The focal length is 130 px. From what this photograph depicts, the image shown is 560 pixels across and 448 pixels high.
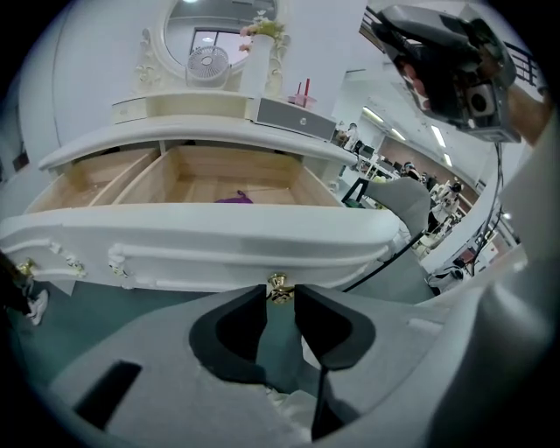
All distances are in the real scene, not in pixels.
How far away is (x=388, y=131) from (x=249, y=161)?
22.007ft

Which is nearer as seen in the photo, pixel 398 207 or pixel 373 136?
pixel 398 207

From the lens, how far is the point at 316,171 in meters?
0.34

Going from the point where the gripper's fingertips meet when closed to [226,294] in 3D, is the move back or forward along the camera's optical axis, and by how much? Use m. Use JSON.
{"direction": "back", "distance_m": 0.029}

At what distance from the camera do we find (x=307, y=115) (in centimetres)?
30.8

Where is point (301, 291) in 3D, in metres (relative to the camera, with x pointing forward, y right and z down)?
(0.088, 0.016, 0.052)

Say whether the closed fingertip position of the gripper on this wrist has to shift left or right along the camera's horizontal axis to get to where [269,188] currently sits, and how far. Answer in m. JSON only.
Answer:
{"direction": "left", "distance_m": 0.037}

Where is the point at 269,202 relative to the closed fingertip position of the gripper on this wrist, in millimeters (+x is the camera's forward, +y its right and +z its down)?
(194, -33, -95)

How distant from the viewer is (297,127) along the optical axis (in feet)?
1.07

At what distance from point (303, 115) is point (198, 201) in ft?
1.14

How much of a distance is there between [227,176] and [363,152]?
19.861ft

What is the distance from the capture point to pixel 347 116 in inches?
114.19

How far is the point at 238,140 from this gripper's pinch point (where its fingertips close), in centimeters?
25.2

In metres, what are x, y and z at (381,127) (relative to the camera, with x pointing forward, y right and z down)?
(3.763, 3.948, -3.647)

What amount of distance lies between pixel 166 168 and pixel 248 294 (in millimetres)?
291

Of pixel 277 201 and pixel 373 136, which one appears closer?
pixel 277 201

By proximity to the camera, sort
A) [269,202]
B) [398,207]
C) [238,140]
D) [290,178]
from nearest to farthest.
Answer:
[238,140] → [269,202] → [290,178] → [398,207]

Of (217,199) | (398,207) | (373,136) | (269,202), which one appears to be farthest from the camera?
(373,136)

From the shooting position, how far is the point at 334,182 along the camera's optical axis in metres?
0.39

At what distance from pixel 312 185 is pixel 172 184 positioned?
31.7 cm

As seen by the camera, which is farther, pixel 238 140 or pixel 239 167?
pixel 239 167

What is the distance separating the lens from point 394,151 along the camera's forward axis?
4198 mm

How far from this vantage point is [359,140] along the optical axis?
2.90 m

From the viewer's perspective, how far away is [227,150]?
0.29 meters

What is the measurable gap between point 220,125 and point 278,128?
0.17m

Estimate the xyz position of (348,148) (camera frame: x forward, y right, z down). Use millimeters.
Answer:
(3047, 1837, -1933)

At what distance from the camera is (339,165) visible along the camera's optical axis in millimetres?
349
